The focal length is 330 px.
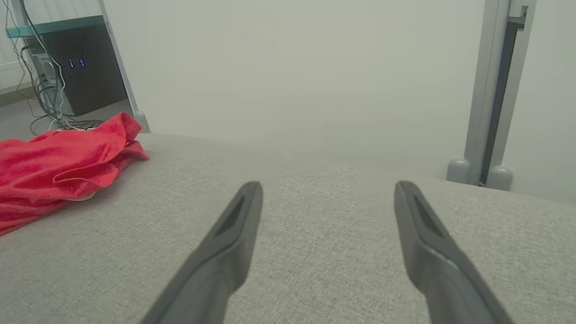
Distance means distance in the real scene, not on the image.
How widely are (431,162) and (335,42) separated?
0.297 meters

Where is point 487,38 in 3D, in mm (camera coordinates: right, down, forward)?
(308, -192, 473)

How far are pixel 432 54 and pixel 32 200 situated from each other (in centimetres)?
55.8

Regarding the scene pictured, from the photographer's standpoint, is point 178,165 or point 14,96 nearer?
point 178,165

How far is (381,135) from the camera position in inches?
25.46

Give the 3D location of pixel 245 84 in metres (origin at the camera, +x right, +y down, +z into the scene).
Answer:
(-0.098, -0.183, 0.789)

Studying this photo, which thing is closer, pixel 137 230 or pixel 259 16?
pixel 137 230

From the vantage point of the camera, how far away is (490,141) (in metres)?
0.545

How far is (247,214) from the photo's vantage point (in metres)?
0.091

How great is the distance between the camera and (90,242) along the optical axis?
268 millimetres

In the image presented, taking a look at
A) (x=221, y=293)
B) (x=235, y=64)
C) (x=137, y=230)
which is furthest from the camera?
(x=235, y=64)

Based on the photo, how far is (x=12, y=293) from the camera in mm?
231

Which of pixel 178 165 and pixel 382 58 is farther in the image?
pixel 382 58

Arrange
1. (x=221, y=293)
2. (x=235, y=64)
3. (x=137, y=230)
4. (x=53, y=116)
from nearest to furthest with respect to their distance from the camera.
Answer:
(x=221, y=293) < (x=137, y=230) < (x=235, y=64) < (x=53, y=116)

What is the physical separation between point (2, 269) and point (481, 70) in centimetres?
61.8

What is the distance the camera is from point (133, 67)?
3.267ft

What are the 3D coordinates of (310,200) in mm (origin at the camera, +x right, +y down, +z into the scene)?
(21, 34, 289)

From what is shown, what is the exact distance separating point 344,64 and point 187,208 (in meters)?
0.448

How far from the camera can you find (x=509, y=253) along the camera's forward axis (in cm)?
20.2

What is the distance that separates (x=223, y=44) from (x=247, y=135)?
22.5 centimetres

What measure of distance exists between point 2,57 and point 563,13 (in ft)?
9.618

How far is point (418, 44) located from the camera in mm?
533

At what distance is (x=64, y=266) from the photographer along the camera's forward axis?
0.246 meters
